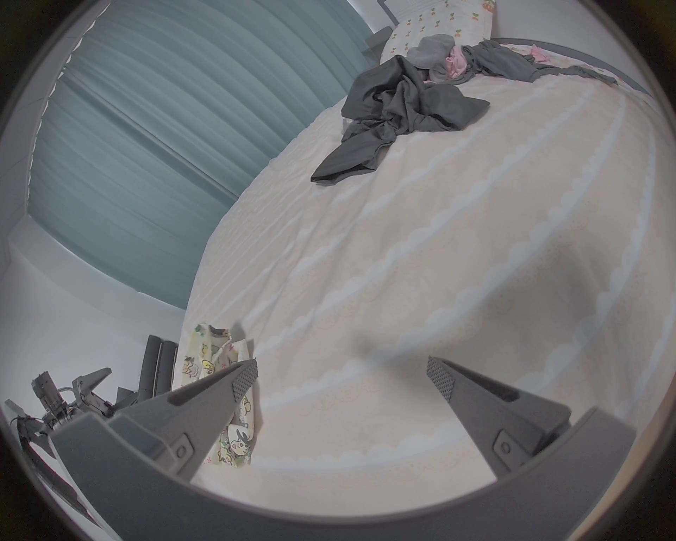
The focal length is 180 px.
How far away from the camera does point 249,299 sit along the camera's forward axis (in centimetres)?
33.7

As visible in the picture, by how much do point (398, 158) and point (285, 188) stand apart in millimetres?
364

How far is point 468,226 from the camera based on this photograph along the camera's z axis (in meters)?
0.14

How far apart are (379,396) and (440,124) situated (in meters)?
0.36

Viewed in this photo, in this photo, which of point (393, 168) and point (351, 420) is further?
point (393, 168)

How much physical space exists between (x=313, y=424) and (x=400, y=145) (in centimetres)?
39.4

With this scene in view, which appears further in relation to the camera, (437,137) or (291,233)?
(291,233)

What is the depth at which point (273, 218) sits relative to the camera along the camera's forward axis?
1.478 ft

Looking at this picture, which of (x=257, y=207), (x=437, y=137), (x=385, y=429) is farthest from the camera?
(x=257, y=207)

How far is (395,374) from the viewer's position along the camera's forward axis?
130 mm

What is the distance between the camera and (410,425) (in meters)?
0.10

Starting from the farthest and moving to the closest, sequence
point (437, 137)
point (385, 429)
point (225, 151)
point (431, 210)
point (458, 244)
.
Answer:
point (225, 151)
point (437, 137)
point (431, 210)
point (458, 244)
point (385, 429)

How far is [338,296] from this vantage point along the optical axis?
0.20m

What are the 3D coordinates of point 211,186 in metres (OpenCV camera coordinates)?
(-0.988, -0.663, 1.180)

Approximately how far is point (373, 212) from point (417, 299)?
0.417ft

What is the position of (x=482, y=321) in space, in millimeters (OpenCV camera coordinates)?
(106, 37, 109)

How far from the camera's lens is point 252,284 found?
1.173 ft

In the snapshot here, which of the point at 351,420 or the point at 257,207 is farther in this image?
the point at 257,207

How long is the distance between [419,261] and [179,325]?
8.540 ft

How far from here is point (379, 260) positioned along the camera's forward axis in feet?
0.62

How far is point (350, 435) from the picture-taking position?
123 millimetres

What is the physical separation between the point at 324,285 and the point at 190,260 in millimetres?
1989

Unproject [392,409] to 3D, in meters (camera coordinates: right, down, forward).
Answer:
(0.043, 0.108, 0.118)
